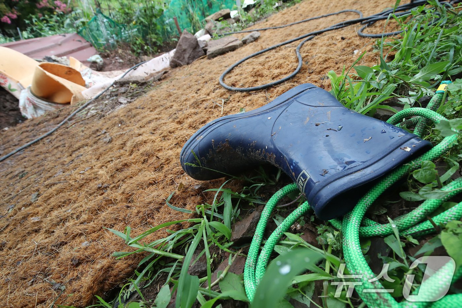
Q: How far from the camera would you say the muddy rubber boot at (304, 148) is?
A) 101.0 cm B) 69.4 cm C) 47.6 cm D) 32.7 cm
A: D
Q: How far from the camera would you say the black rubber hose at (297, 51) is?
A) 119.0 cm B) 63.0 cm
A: B
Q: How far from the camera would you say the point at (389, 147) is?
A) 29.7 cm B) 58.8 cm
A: A
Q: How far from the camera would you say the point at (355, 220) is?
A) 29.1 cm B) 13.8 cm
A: A
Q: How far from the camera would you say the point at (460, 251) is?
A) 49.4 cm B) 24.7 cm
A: B
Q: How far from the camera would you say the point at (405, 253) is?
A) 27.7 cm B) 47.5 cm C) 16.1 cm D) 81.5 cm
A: A
